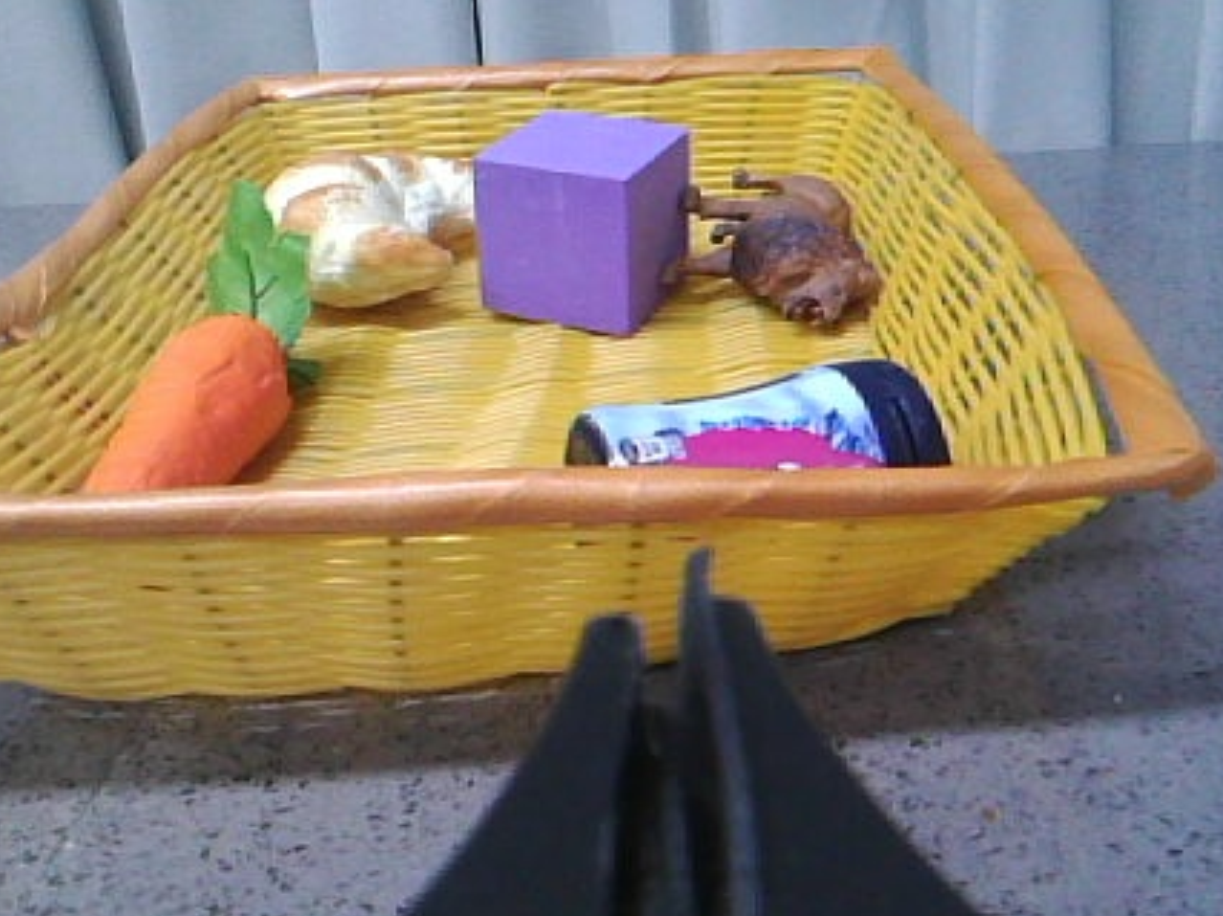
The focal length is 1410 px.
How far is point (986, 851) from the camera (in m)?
0.25
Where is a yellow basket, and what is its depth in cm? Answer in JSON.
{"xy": [414, 544], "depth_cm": 26.2}
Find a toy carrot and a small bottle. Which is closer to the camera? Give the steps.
Toy carrot: pixel (211, 400), depth ~ 38.4 cm
Small bottle: pixel (842, 414), depth ~ 30.9 cm
Comparison: 30.9 < 38.4
Answer: small bottle
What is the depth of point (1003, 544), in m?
0.28
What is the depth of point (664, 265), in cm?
50.8
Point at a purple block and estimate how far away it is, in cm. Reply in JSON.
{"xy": [581, 193], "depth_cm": 47.5}
